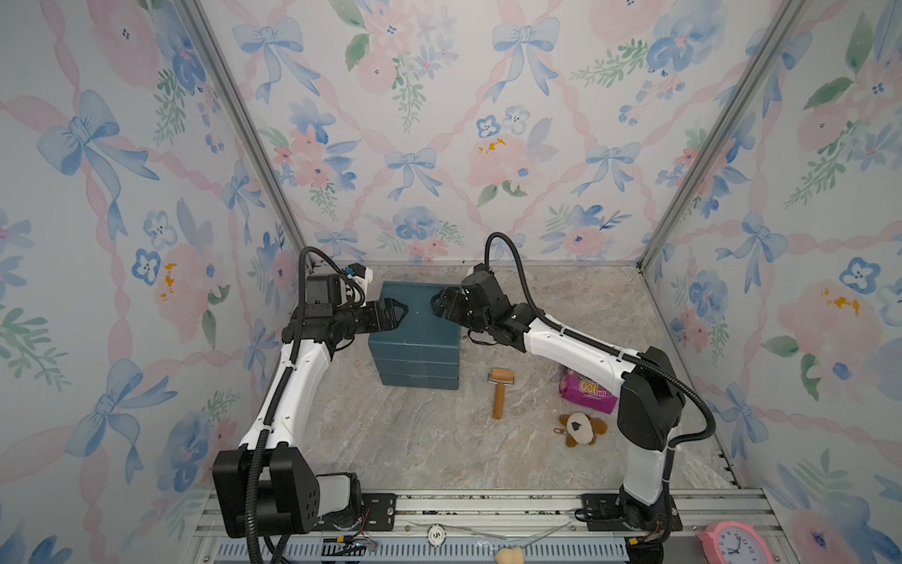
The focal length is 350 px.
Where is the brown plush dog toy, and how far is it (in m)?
(580, 429), 0.842 m
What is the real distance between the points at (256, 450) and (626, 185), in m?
1.104
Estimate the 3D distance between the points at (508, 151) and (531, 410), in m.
0.700
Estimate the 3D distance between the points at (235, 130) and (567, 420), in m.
1.093
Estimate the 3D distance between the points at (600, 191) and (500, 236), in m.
0.559
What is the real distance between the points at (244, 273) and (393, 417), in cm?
53.6
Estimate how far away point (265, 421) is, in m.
0.434
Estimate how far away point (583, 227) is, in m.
1.160
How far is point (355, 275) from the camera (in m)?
0.725
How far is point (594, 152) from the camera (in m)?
0.966
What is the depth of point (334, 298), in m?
0.645
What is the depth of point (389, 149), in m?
0.957
